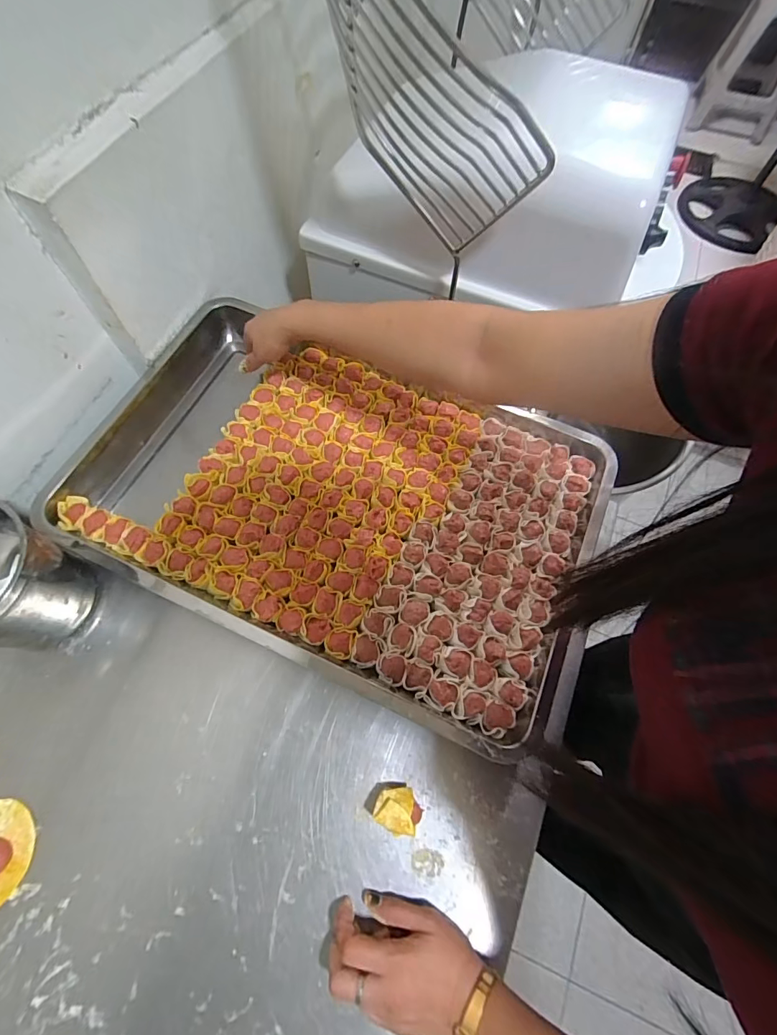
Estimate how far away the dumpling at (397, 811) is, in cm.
41.0
